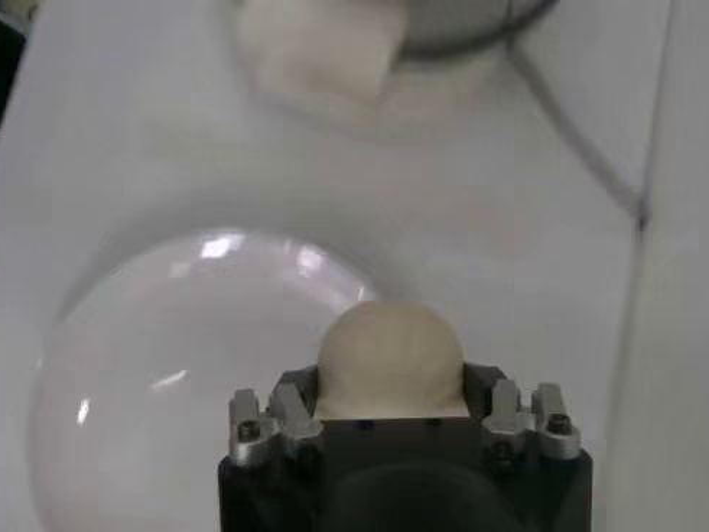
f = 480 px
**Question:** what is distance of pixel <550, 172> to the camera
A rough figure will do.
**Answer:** Somewhere near 46 cm.

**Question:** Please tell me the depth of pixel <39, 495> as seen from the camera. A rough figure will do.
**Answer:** The camera is 37 cm from pixel <39, 495>.

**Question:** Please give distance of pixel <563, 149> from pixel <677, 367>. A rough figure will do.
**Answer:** ~23 cm

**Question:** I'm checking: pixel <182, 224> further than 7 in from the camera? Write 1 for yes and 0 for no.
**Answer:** 1

